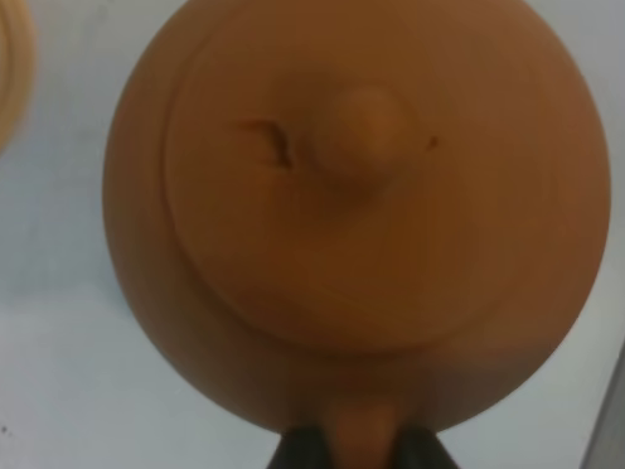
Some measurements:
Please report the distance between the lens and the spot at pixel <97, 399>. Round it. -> 0.23 meters.
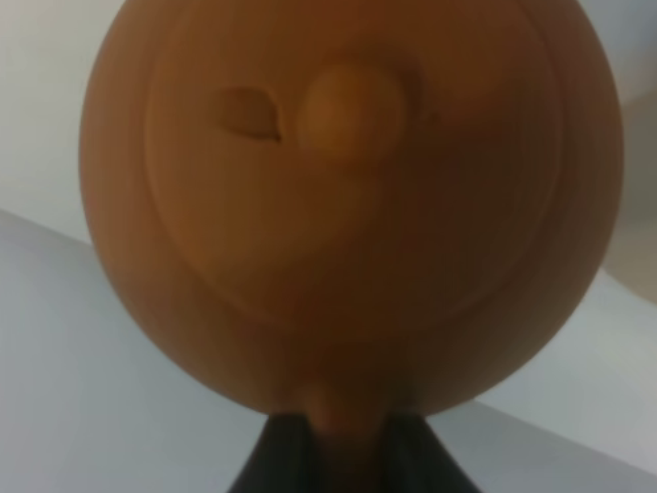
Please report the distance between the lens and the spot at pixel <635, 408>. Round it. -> 0.35 meters.
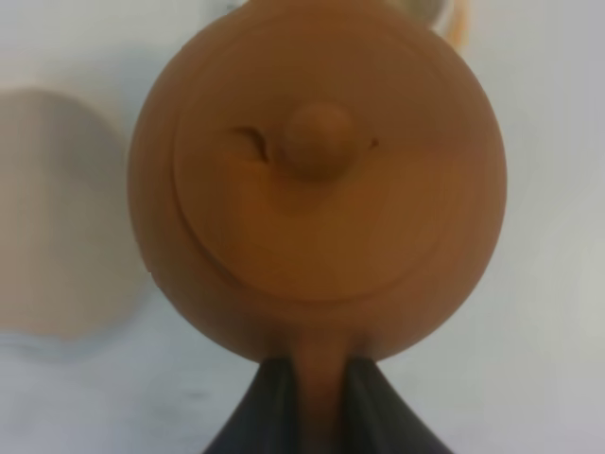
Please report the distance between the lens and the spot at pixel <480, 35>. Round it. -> 0.23 meters.
